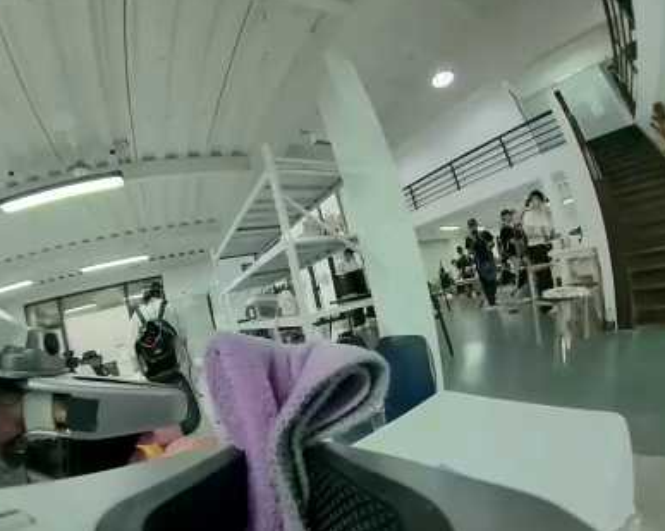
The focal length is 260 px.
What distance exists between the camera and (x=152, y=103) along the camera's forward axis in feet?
5.333

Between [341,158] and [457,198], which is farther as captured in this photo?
[457,198]

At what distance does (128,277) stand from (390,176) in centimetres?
484.2

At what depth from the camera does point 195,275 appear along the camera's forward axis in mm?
4621

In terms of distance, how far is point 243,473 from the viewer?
0.073 metres

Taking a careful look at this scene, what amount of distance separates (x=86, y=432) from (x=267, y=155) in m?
1.499

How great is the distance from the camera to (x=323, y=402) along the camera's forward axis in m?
0.092

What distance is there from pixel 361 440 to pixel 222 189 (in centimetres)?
351.1

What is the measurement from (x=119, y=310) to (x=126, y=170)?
320.9 cm

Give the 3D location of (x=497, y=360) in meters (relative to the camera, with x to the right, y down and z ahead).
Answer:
(1.526, 0.783, 2.139)

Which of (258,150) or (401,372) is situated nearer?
(401,372)

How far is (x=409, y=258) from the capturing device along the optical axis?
57.19 inches

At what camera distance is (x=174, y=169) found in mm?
2369

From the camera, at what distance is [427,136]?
248.68 inches

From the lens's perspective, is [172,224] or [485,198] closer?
[172,224]

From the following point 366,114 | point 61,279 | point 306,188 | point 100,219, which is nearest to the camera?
point 366,114

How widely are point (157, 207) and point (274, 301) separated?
7.842 feet

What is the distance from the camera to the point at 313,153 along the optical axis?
3.773 meters

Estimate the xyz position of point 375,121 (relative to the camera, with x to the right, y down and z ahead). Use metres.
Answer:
(0.288, -0.901, 1.598)

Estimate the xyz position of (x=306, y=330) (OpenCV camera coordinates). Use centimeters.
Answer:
(-12.6, 33.2, 129.3)

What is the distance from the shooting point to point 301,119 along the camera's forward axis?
2548 mm

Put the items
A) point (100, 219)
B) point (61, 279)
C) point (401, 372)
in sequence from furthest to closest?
point (61, 279), point (100, 219), point (401, 372)

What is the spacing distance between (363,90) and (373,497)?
2.002 meters
